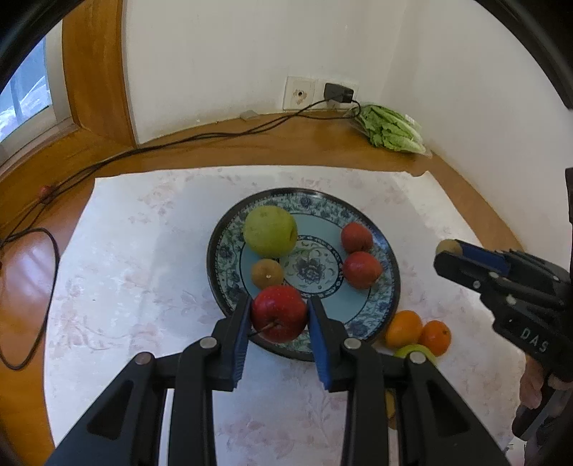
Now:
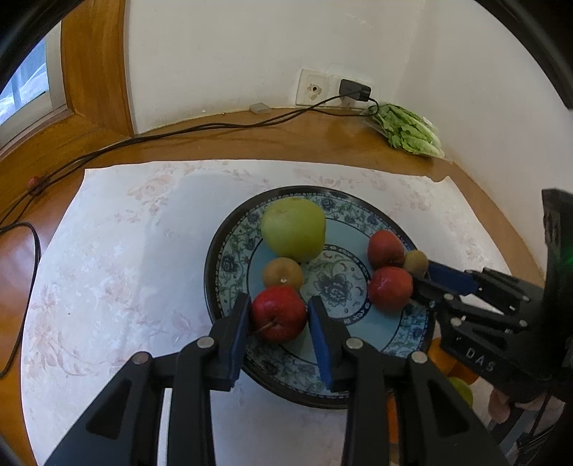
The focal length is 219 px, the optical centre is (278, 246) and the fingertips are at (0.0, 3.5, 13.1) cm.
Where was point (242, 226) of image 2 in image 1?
[235, 223]
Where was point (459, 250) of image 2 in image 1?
[432, 238]
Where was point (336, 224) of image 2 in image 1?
[313, 219]
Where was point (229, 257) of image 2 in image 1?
[225, 247]
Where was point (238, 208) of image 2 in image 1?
[231, 209]
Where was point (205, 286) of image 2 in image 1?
[207, 271]
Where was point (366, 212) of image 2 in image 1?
[339, 207]
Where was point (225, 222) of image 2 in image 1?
[221, 220]
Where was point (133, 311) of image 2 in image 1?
[150, 293]
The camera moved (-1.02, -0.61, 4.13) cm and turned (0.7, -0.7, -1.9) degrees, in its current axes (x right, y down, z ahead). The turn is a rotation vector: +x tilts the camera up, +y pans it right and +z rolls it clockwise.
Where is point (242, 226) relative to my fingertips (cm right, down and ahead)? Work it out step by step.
In image 1: (235, 223)
Lens distortion: small
Corrected for the turn = (235, 223) rotated by (-0.7, 0.7, 1.9) degrees = (239, 224)
Disparity in x = 239 − 242 = -3 px, too small to triangulate
Estimated depth ≈ 15.8 cm
Right of the camera = (x − centre x) × depth / focal length = (242 − 278) × 15.8 / 219 = -2.6 cm
Down from the camera = (y − centre y) × depth / focal length = (226 − 246) × 15.8 / 219 = -1.4 cm
From the fingertips = (right, down, depth) − fingertips = (-2.6, -1.4, 15.8) − (0.0, 3.5, 13.1) = (-2.6, -4.9, 2.7) cm
Would closing now pinch that exact spot? no
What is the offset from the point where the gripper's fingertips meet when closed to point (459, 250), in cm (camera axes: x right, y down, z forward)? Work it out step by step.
In image 1: (432, 238)
Lens distortion: too large to triangulate
Estimated depth ≈ 20.9 cm
Right of the camera ≈ 23.0 cm
Down from the camera ≈ 0.4 cm
From the fingertips = (right, down, depth) − fingertips = (23.0, 0.4, 20.9) − (0.0, 3.5, 13.1) = (23.0, -3.1, 7.8) cm
Would closing now pinch that exact spot? no
